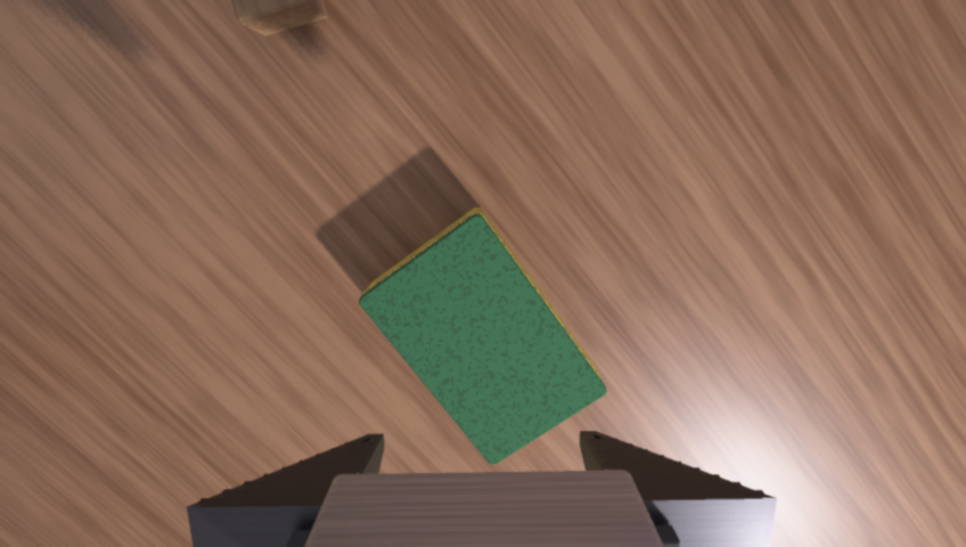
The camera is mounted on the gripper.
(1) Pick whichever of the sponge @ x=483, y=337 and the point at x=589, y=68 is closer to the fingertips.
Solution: the sponge @ x=483, y=337
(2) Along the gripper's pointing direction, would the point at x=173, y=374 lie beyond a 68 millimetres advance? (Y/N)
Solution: Y
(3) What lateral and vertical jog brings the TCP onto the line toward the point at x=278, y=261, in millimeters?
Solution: left by 107 millimetres, up by 31 millimetres
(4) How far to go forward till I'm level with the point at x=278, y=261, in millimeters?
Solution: 123 millimetres
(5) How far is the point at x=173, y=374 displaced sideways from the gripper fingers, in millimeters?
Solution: left by 172 millimetres
